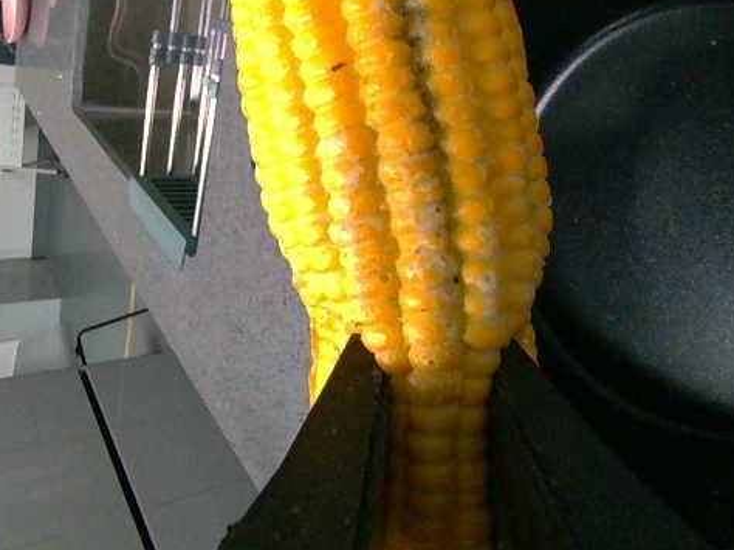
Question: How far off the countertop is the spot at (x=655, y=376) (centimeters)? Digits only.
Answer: 0.0

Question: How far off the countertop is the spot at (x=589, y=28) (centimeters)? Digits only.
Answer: 1.5

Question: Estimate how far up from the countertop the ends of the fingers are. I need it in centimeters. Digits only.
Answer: 15.1

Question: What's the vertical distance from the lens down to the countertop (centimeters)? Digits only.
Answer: 21.8

